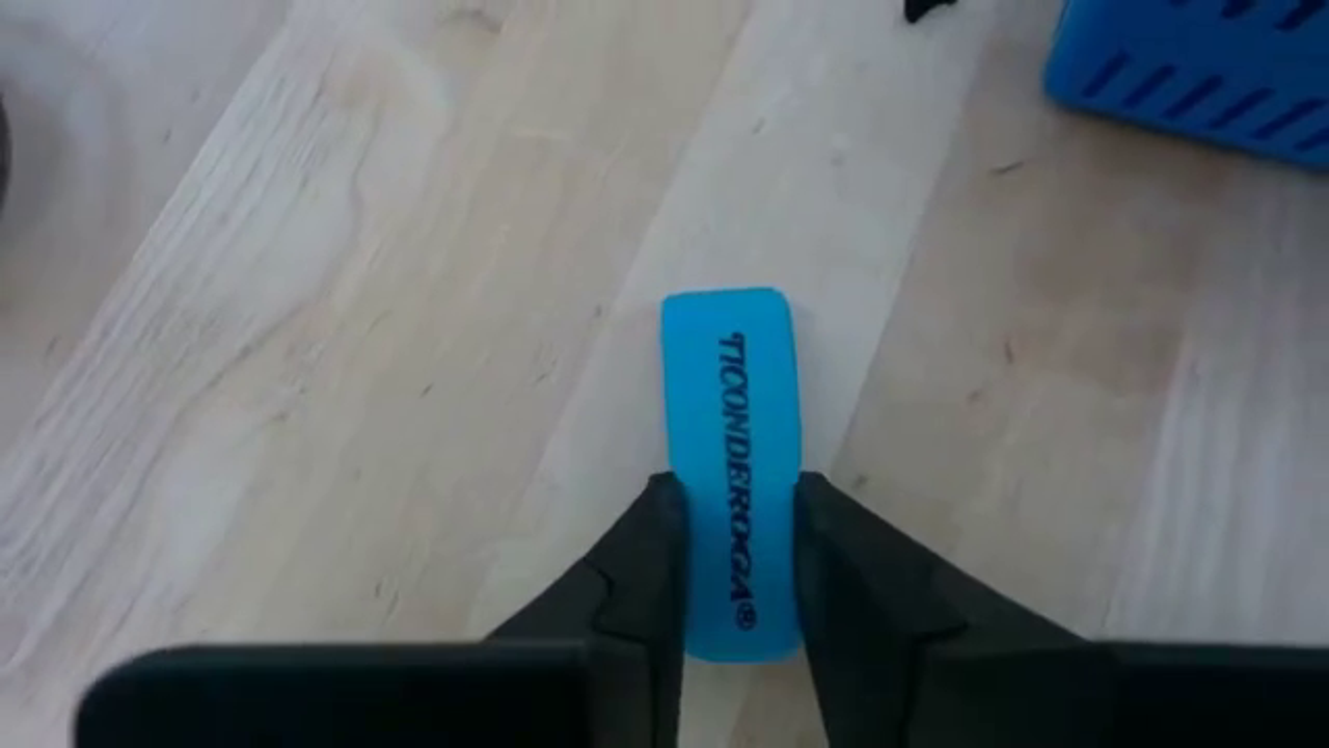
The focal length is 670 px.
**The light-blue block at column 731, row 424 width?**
1.8 centimetres

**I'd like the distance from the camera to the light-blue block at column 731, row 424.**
10.3 centimetres

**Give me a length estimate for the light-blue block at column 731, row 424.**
5.5 centimetres

